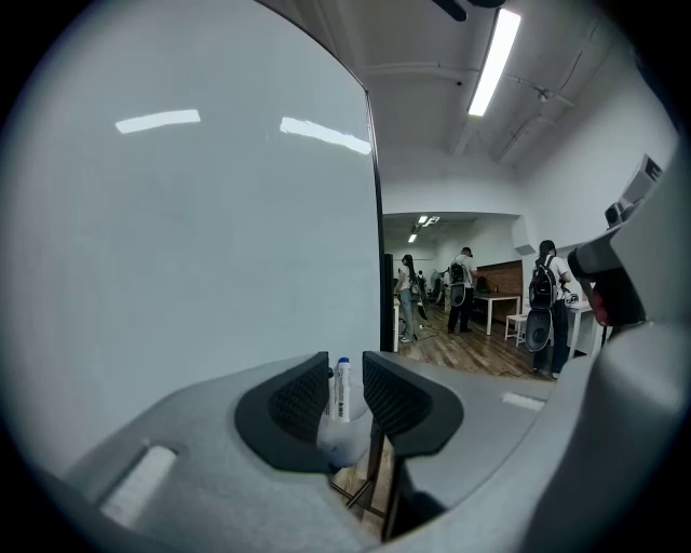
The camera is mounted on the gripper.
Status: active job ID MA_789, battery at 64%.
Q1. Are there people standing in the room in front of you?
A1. Yes, there are people standing in the room.

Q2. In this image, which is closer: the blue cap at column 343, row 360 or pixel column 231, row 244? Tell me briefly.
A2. Pixel column 231, row 244 is the nearer one.

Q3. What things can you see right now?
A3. A whiteboard, a marker, people, backpacks, tables, a stool and ceiling lights.

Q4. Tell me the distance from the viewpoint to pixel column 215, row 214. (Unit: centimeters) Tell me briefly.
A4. Close to 11.3 centimetres.

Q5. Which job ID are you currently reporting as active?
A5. MA_789

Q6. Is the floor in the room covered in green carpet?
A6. No, it's brown and wood-look.

